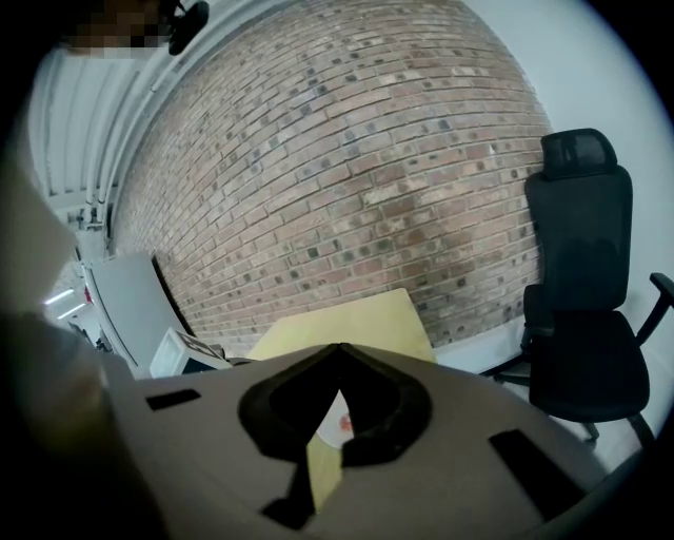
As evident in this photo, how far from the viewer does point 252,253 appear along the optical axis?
0.674 m

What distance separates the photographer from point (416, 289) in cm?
59.1

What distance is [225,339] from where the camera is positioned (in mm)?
934

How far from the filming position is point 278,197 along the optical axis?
0.576 meters

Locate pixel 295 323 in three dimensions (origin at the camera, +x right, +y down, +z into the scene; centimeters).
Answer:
(-18.3, 24.9, 64.2)

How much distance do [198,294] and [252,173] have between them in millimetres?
876

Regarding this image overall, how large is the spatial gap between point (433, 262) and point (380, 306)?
0.867 ft

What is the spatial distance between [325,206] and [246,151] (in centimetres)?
43.7

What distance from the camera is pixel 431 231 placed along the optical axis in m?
0.518

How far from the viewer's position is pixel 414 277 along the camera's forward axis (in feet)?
1.900

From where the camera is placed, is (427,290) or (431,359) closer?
(431,359)

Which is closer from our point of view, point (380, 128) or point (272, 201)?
point (380, 128)

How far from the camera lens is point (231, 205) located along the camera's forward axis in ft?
2.036

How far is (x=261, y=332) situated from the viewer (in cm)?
82.4

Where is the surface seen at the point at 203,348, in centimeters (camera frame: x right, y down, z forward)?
(-16.0, 9.9, 14.1)

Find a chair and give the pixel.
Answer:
(585, 295)

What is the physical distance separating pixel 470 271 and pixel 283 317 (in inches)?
33.86
